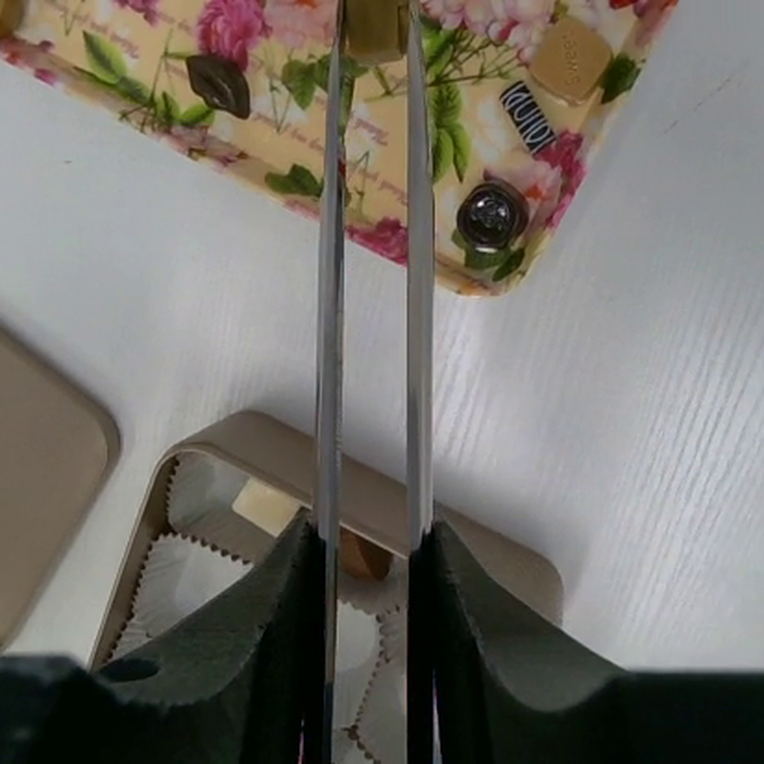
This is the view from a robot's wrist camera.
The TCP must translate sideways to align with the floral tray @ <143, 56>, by 10.2 centimetres left.
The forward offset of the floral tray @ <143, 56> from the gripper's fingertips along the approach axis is 24.3 centimetres.
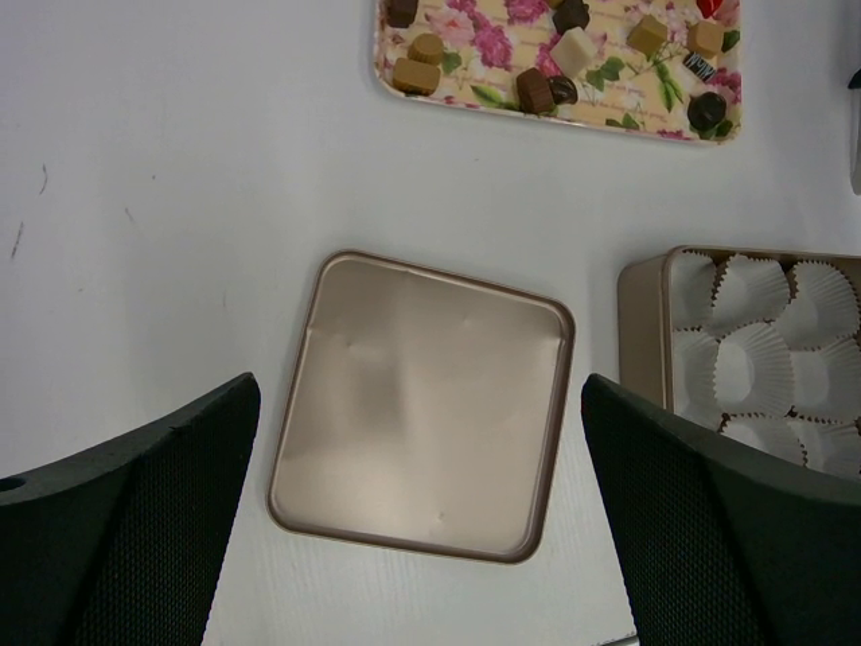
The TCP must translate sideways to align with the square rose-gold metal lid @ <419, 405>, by 0.4 centimetres left.
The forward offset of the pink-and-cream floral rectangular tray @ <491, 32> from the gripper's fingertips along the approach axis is 33.9 centimetres.
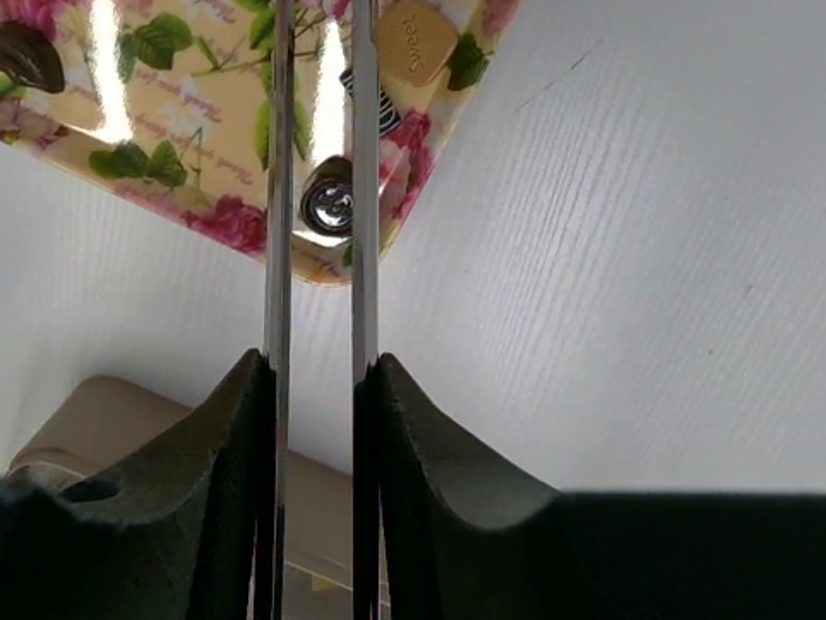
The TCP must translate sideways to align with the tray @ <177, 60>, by 5.5 centimetres left.
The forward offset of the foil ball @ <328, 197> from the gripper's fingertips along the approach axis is 9.8 centimetres.
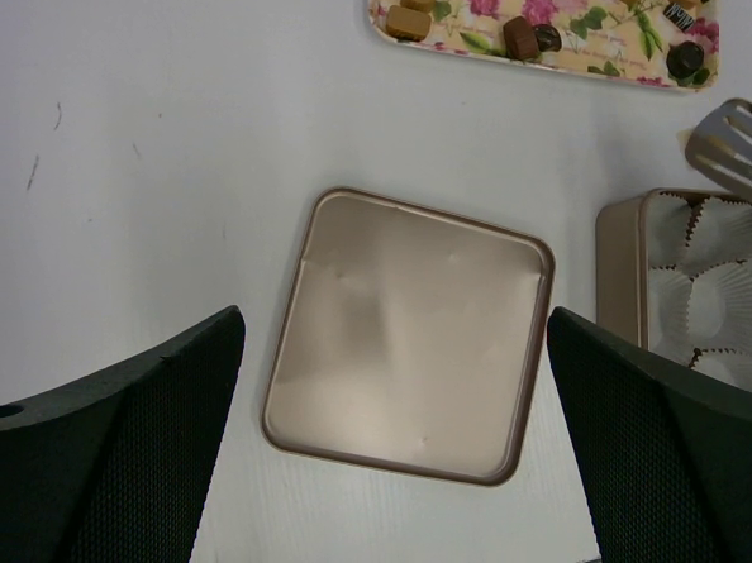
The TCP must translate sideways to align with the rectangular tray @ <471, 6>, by 5.7 centimetres right.
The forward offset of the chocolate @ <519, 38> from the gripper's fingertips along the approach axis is 28.2 centimetres.
